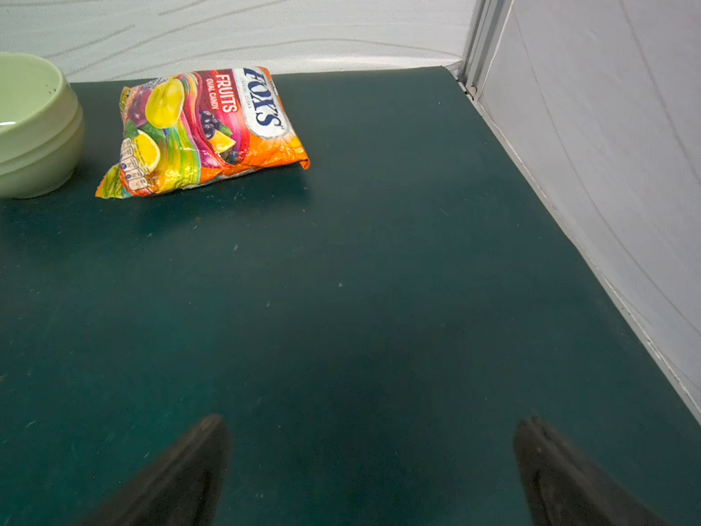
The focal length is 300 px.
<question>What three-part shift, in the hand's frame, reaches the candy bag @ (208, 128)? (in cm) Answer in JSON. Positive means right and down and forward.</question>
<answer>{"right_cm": -13.4, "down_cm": -7.1, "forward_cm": 20.4}</answer>
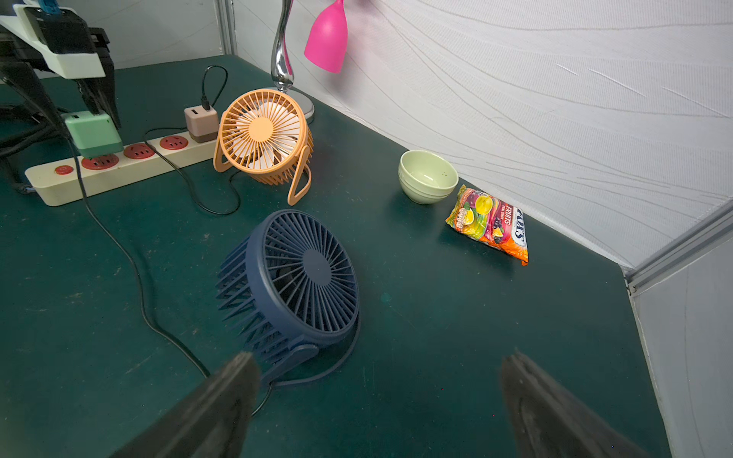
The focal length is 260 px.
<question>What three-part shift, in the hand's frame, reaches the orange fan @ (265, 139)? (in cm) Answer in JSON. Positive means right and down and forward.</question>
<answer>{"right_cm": -17.0, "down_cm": -2.3, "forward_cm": 33.8}</answer>
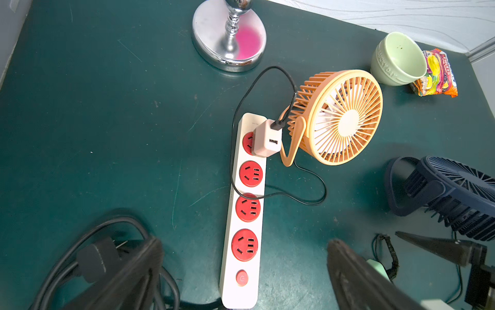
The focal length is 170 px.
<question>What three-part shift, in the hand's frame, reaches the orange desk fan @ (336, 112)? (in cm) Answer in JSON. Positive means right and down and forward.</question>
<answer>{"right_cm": 12.3, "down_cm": -2.5, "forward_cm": 16.8}</answer>
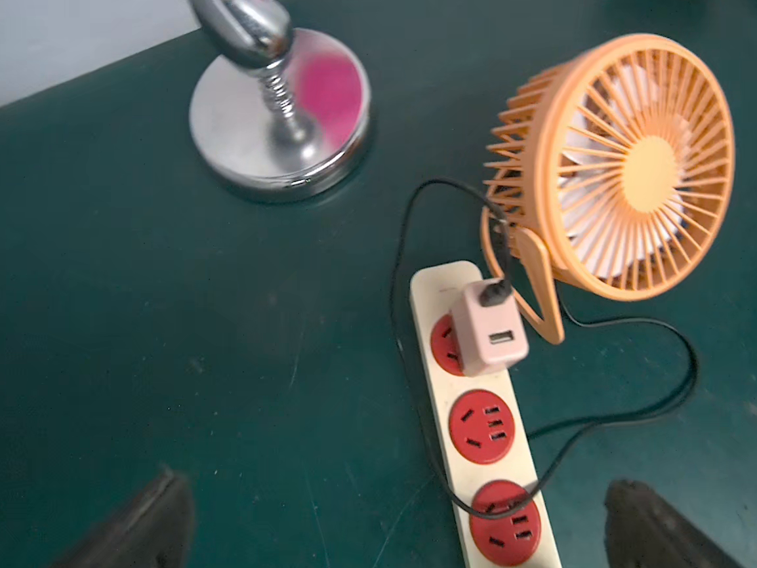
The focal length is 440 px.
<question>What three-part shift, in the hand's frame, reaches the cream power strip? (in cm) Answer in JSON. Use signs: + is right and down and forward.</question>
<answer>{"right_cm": 5.5, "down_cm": 13.5, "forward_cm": 7.3}</answer>
